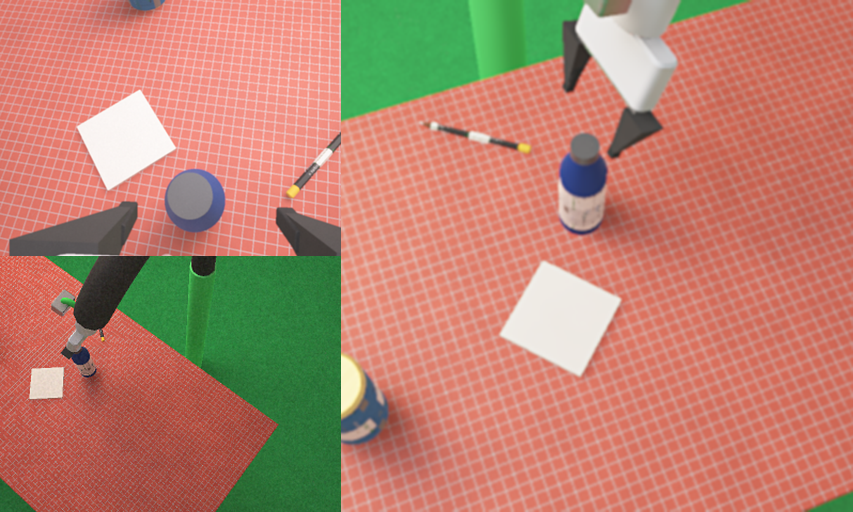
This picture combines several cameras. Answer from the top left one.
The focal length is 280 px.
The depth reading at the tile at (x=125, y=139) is 0.368 m.
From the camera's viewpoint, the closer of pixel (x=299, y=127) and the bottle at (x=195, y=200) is the bottle at (x=195, y=200).
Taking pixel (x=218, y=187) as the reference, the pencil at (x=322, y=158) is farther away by 0.100 m.
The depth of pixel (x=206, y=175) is 0.224 m.
